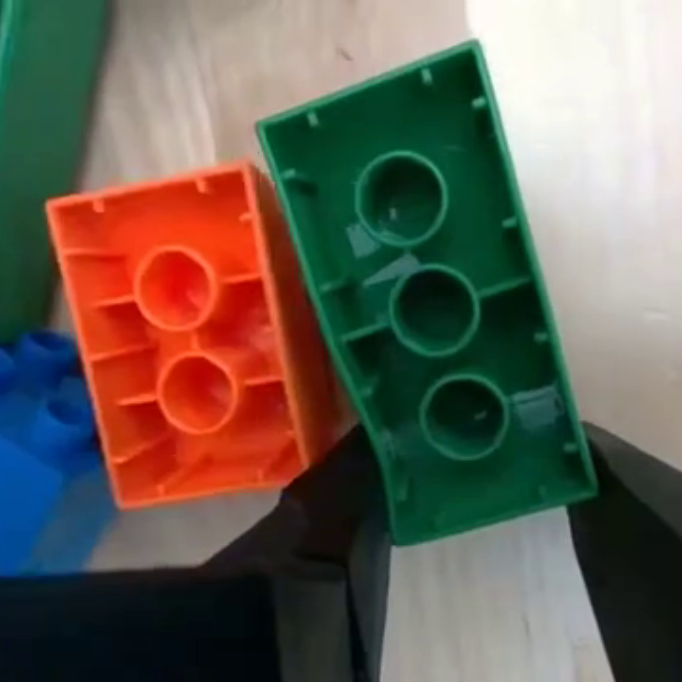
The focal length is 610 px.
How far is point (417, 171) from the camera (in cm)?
8.5
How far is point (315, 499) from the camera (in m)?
0.074
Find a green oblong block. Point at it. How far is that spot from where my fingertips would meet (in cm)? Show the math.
Where the fingertips would meet: at (486, 449), depth ≈ 10.9 cm
Green oblong block: at (427, 313), depth ≈ 8.6 cm
Forward = object depth - fingertip depth = 8.6 - 10.9 = -2.3 cm
Right of the fingertips ≈ -1.1 cm
Down from the fingertips ≈ -2.3 cm
Distance = sqrt(forward^2 + right^2 + down^2) = sqrt((-2.3)^2 + (-1.1)^2 + (-2.3)^2) = 3.4 cm
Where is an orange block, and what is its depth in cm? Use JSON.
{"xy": [188, 358], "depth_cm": 8.5}
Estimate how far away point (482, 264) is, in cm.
8.4
